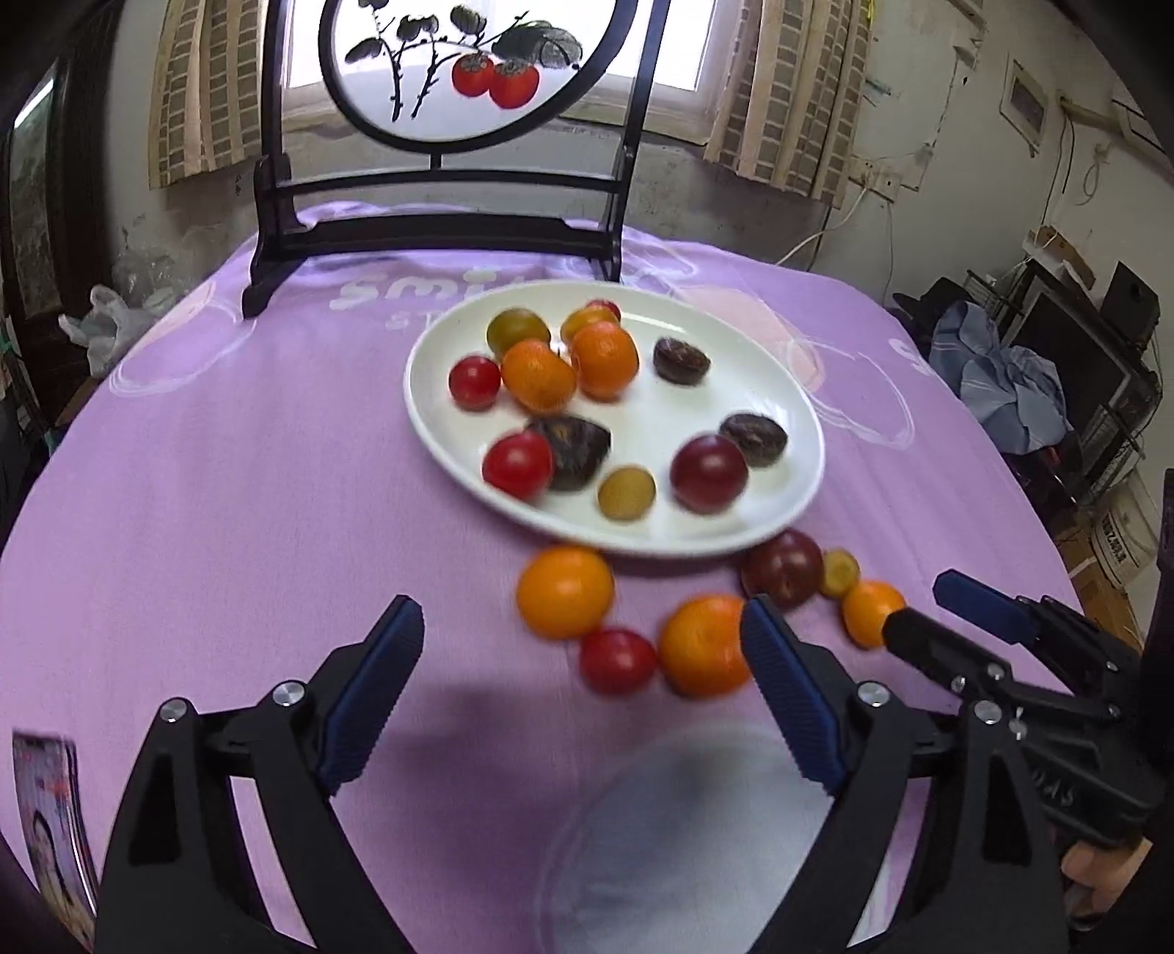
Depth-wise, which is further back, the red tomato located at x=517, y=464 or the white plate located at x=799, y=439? white plate
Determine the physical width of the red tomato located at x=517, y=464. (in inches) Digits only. 1
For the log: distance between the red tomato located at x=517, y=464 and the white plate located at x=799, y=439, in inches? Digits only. 7
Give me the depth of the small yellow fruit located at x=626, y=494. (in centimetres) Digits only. 21
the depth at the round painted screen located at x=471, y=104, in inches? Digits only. 11
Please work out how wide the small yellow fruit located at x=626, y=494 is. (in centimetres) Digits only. 3
